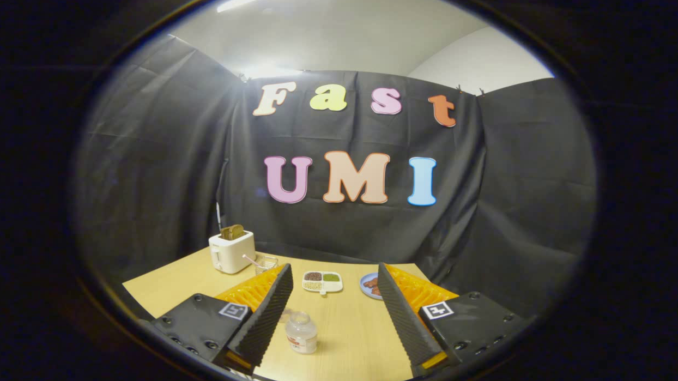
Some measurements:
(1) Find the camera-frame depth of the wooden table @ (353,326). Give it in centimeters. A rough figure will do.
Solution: 35 centimeters.
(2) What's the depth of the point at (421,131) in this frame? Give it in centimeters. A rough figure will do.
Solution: 91 centimeters.
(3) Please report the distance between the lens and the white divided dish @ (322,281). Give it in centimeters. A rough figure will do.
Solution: 59 centimeters.
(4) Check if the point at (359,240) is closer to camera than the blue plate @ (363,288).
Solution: Nope.
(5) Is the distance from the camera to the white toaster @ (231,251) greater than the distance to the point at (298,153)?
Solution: Nope.
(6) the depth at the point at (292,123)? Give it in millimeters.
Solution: 1028 millimeters.
